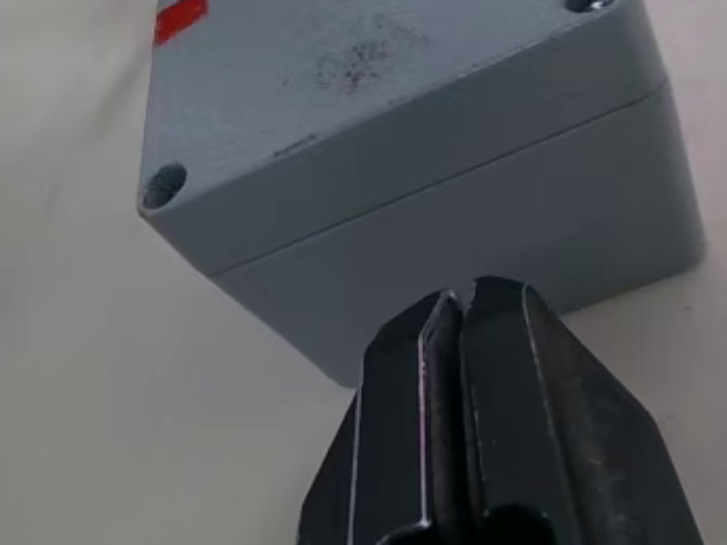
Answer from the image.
Work out how far the lid near (373, 24) is from the surface at (476, 440). Use a full sentence.
Answer: The lid near (373, 24) and the surface at (476, 440) are 58 mm apart.
Need depth of the lid near (373, 24) from the camera. Use a full sentence.
Answer: The camera is separated from the lid near (373, 24) by 104 mm.
What depth would a depth sensor at the camera report for the surface at (446, 96)? Use a full sentence.
Answer: The range from the camera to the surface at (446, 96) is 99 mm.
Which lies at a shorter distance from the camera: the surface at (315, 311) or the surface at (476, 440)? Use a full sentence.
Answer: The nearer to the camera, of the surface at (315, 311) and the surface at (476, 440), is the surface at (476, 440).
camera to the surface at (679, 136) distance pls
Use a full sentence.
Answer: The camera sees the surface at (679, 136) at a depth of 110 mm.
How far away from the viewer does the surface at (339, 191) sit? Use a full sentence.
Answer: Seen from the camera, the surface at (339, 191) lies at a depth of 108 mm.
Which is the more distant of the surface at (430, 252) and the surface at (39, 125)? Use a full sentence.
Answer: Looking at the surface at (430, 252) and the surface at (39, 125), the one further back is the surface at (39, 125).
Let me check the distance from the surface at (679, 136) to the surface at (339, 191). Use a full sentence.
Answer: The distance of the surface at (679, 136) from the surface at (339, 191) is about 47 mm.
